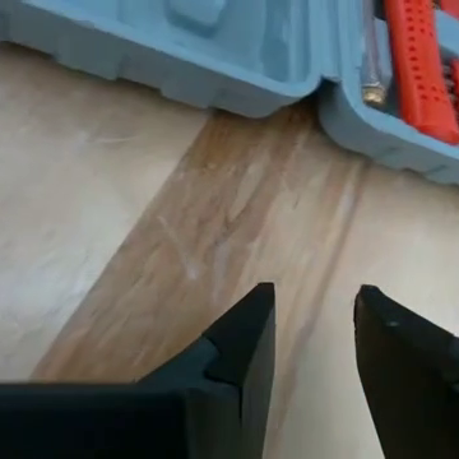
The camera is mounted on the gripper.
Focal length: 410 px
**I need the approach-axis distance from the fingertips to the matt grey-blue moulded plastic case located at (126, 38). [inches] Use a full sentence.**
For the fingertips to be even with the matt grey-blue moulded plastic case located at (126, 38), the arm must advance 0.6in.

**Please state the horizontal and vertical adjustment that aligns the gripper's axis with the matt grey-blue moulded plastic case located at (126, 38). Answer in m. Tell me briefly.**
You'd move 0.048m to the left and 0.066m up.

